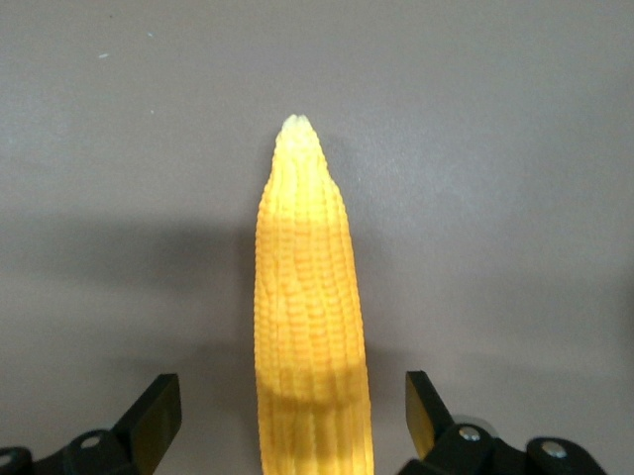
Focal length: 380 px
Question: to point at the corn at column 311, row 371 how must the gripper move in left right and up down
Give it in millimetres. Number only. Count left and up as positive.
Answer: -8, 11

